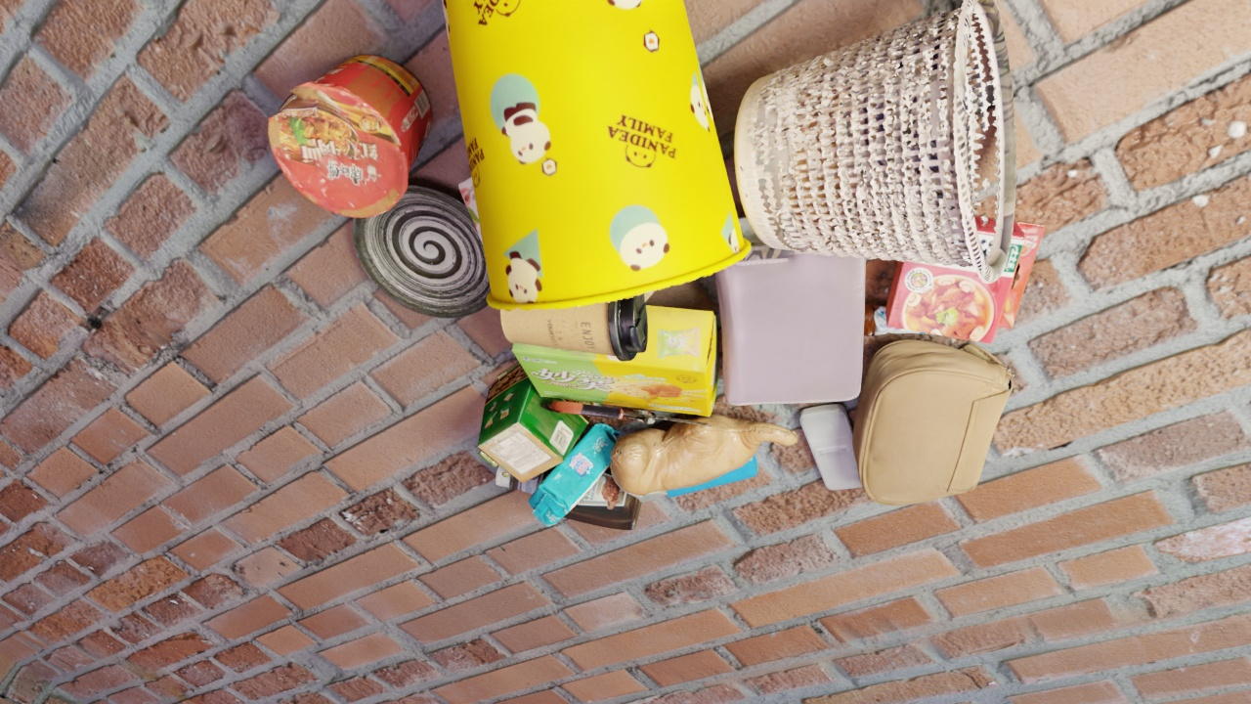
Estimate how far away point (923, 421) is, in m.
0.93
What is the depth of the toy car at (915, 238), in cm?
82.0
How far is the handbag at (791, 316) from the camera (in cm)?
91.2
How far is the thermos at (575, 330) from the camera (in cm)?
87.6
